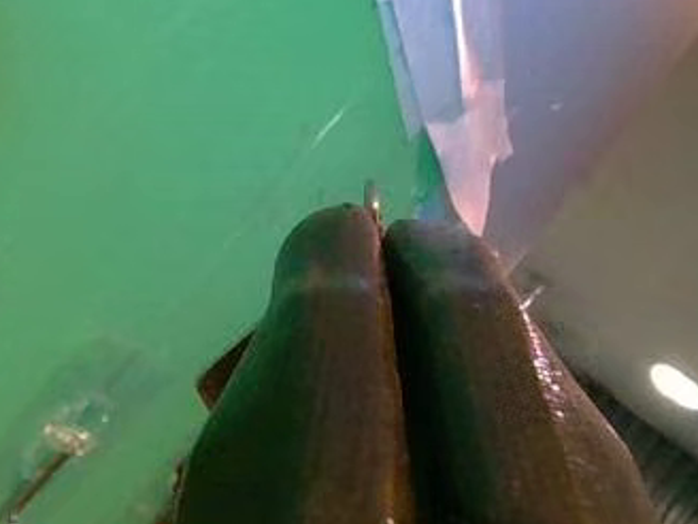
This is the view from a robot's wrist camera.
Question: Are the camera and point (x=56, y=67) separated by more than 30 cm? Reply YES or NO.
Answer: NO

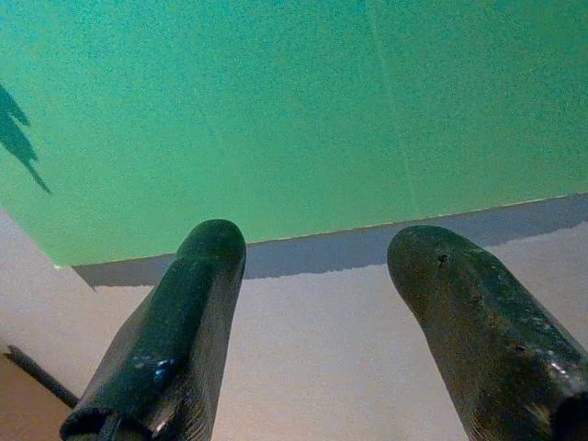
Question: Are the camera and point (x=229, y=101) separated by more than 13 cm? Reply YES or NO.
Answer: YES

